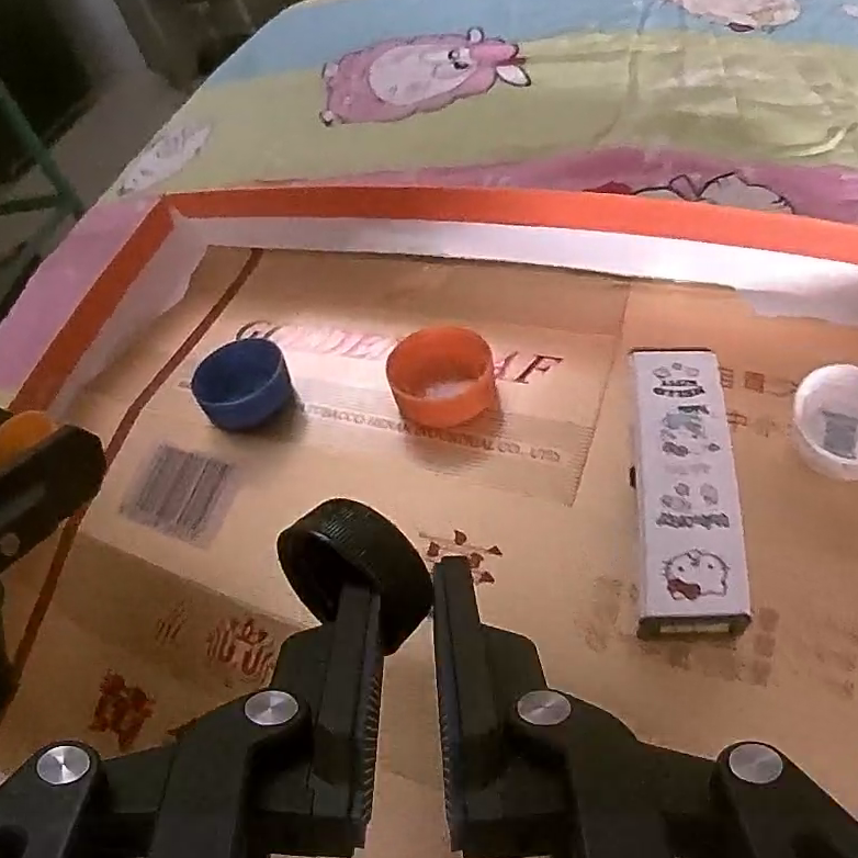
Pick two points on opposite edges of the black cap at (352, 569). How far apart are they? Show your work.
True size ≈ 2.8 cm
Opposite edges: (298, 520), (417, 627)
Apparent size = √((417 - 298)² + (627 - 520)²) = 160 px
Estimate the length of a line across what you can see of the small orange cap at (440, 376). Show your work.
True size ≈ 3.1 cm
Opposite edges: (435, 326), (446, 431)
Apparent size = √((446 - 435)² + (431 - 326)²) = 106 px
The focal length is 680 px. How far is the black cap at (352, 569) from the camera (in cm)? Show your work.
Distance from the camera = focal length · true size / apparent size = 680 · 2.8 / 160 = 11.9 cm
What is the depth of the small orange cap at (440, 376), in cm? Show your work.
Distance from the camera = focal length · true size / apparent size = 680 · 3.1 / 106 = 19.9 cm
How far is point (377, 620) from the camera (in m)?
0.099
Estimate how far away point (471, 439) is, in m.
0.186
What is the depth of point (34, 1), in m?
2.022
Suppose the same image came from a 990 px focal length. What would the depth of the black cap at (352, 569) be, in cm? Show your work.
Distance from the camera = focal length · true size / apparent size = 990 · 2.8 / 160 = 17.3 cm
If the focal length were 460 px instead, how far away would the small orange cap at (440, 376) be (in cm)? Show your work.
Distance from the camera = focal length · true size / apparent size = 460 · 3.1 / 106 = 13.5 cm
